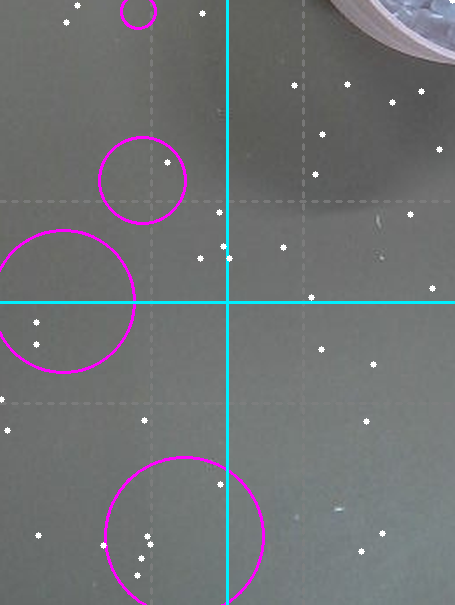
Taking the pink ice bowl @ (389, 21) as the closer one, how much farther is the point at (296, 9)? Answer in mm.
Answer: 86 mm
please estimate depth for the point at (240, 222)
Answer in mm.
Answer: 474 mm
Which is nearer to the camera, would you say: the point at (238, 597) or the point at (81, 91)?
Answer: The point at (81, 91)
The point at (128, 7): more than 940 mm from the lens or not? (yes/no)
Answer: No
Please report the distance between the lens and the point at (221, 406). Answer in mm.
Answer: 485 mm
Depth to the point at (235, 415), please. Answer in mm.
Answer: 488 mm
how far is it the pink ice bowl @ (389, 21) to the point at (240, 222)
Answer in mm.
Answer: 145 mm
